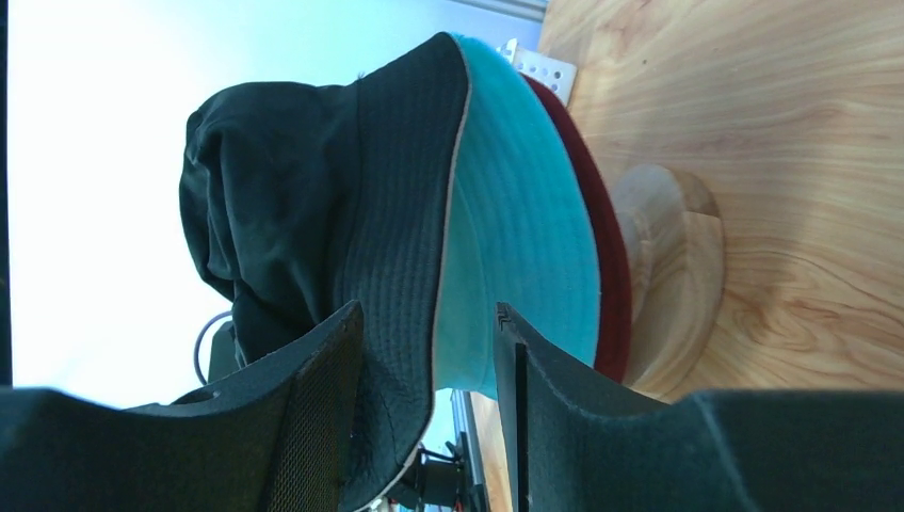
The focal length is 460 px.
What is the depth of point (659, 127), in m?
0.33
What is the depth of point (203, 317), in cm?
94.6
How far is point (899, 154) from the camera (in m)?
0.16
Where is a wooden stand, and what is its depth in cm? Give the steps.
Location: (663, 203)
Endpoints: (663, 168), (678, 383)
Apparent size = sqrt((678 - 663)**2 + (383 - 168)**2) = 216 px
Actual size ~ 12.3 cm
Depth = focal length * actual size / apparent size = 460 * 12.3 / 216 = 26.2 cm
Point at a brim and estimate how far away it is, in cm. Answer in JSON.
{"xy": [613, 349], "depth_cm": 21.2}
